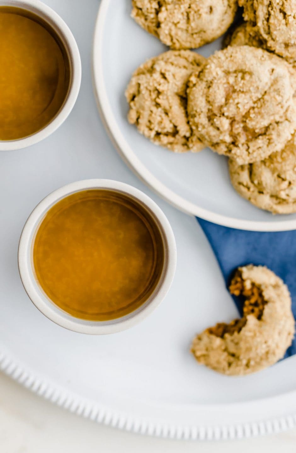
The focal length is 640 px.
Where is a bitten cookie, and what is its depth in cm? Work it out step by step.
Pixel: (252, 328)
Opposite edges: (220, 372), (280, 279)
Apparent span = sqrt((280 - 220)**2 + (372 - 279)**2) = 111 px
Real span ~ 6.5 cm
Depth = focal length * real span / apparent span = 640 * 6.5 / 111 = 37.5 cm
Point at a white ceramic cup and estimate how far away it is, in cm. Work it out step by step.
Pixel: (57, 311)
Opposite edges: (19, 273), (174, 247)
Apparent span = sqrt((174 - 19)**2 + (273 - 247)**2) = 157 px
Real span ~ 8.0 cm
Depth = focal length * real span / apparent span = 640 * 8.0 / 157 = 32.6 cm
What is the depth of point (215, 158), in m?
0.366
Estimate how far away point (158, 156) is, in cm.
36.3
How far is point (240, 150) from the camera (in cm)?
34.4
